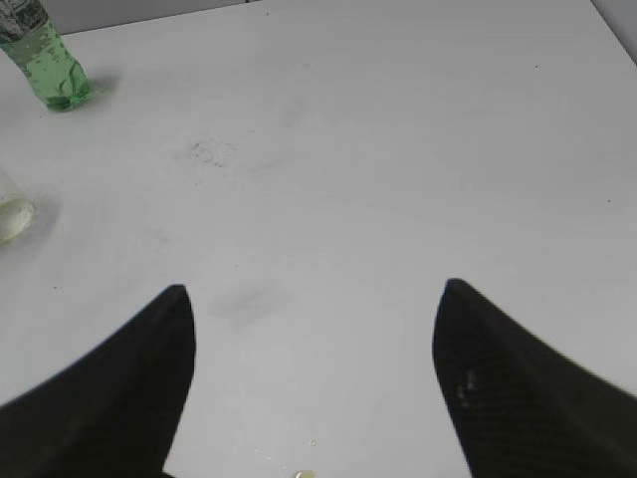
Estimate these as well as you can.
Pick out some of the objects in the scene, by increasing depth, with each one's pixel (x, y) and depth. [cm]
clear plastic cup: [17, 212], 47.2 cm
green glass bottle: [28, 36], 50.4 cm

